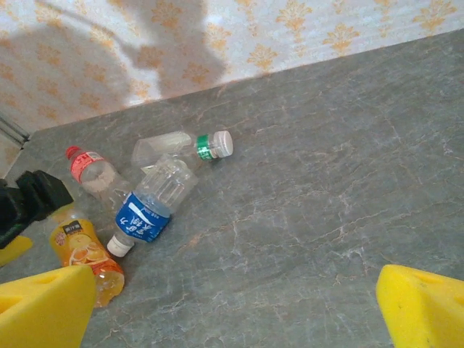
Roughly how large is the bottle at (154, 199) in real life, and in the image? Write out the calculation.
True size ≈ 16.4 cm
Opposite edges: (112, 253), (184, 163)
Size in the image = √((184 - 112)² + (253 - 163)²) = 115 px
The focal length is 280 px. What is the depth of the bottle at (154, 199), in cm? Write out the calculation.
Distance = focal length · true size / size in the image = 280 · 16.4 / 115 = 39.9 cm
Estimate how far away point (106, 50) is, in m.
0.56
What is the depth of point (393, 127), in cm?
39.9
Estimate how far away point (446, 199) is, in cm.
32.0
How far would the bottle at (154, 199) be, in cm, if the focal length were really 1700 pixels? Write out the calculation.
Distance = focal length · true size / size in the image = 1700 · 16.4 / 115 = 242.4 cm
